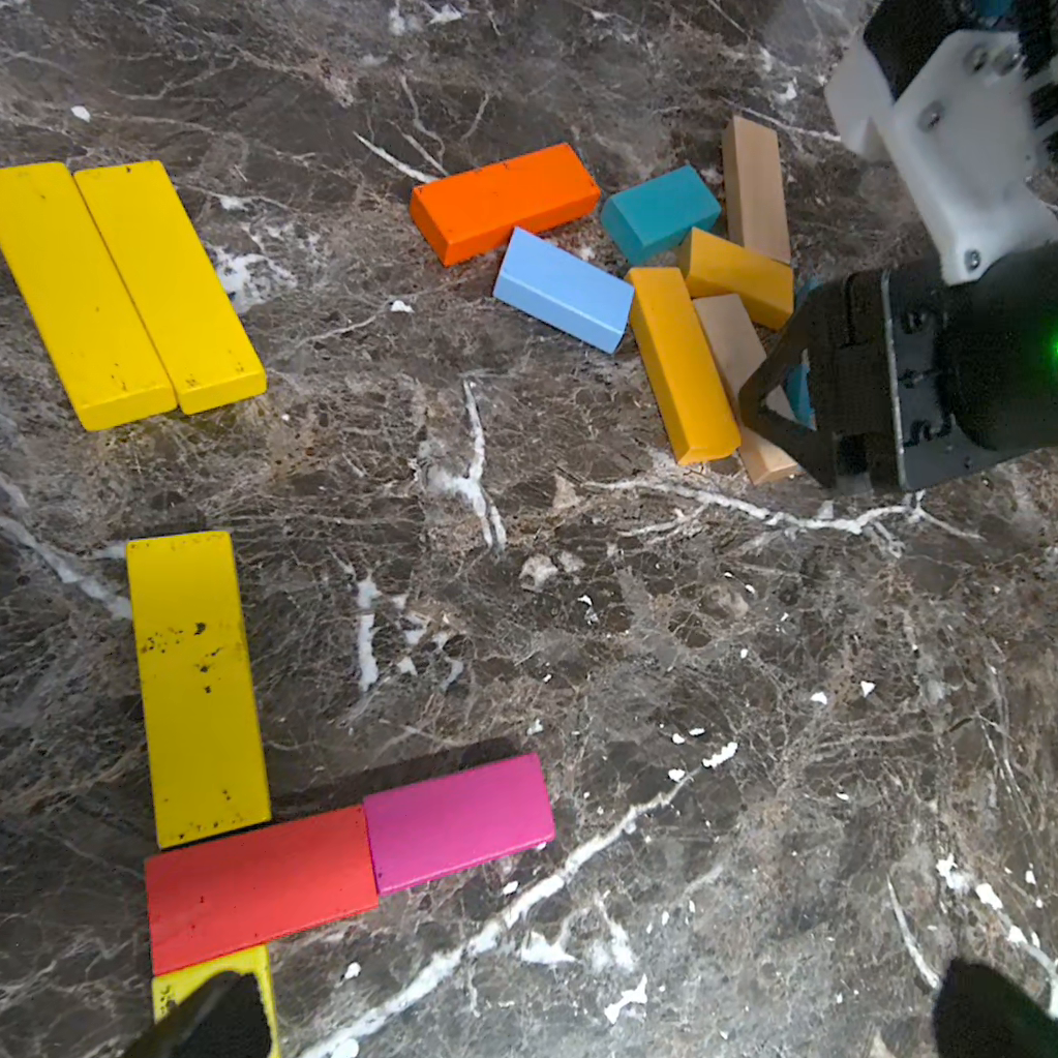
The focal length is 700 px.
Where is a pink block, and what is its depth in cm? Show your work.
Pixel: (474, 816)
Opposite edges: (371, 847), (549, 799)
Apparent span = sqrt((549 - 371)^2 + (847 - 799)^2) = 184 px
Real span: about 5.9 cm
Depth = focal length * real span / apparent span = 700 * 5.9 / 184 = 22.4 cm
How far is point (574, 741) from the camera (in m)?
0.27
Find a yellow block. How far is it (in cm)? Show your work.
Pixel: (53, 247)
Opposite edges: (16, 168), (134, 420)
Apparent span = sqrt((134 - 16)^2 + (420 - 168)^2) = 278 px
Real span: about 9.3 cm
Depth = focal length * real span / apparent span = 700 * 9.3 / 278 = 23.4 cm
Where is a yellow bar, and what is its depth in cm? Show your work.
Pixel: (205, 743)
Opposite edges: (181, 535), (215, 833)
Apparent span = sqrt((215 - 181)^2 + (833 - 535)^2) = 300 px
Real span: about 8.8 cm
Depth = focal length * real span / apparent span = 700 * 8.8 / 300 = 20.5 cm
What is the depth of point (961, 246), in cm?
21.2
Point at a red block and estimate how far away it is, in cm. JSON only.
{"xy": [246, 889], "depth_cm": 20.2}
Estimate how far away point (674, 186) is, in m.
0.36
